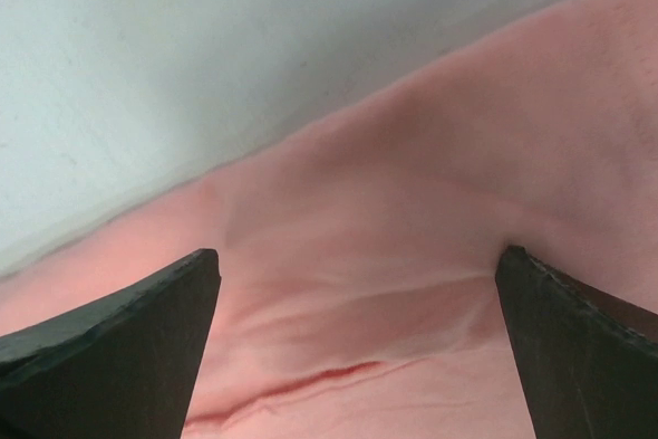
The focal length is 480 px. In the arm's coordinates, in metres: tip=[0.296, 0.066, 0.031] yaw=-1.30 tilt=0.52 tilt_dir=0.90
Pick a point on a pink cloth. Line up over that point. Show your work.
Pink cloth: pixel (573, 142)
Spot straight below the gripper: (362, 233)
Gap right in the picture ≈ 0.058 m
Gap up in the picture ≈ 0.036 m
Picture right, in the arm's axes = (cos(yaw), sin(yaw)) = (cos(-1.30), sin(-1.30)) = (0.267, -0.964)
Picture up, in the arm's axes = (-sin(yaw), cos(yaw)) = (0.964, 0.267)
Move = gap right * picture right + gap up * picture up = 0.058 * (0.267, -0.964) + 0.036 * (0.964, 0.267) = (0.050, -0.046) m
New position = tip + move = (0.296, 0.066) + (0.050, -0.046) = (0.346, 0.020) m
Distance to move = sqrt(0.050^2 + (-0.046)^2) = 0.068 m
Lined up before the move (within 0.02 m)? 0.068 >= 0.02, so no
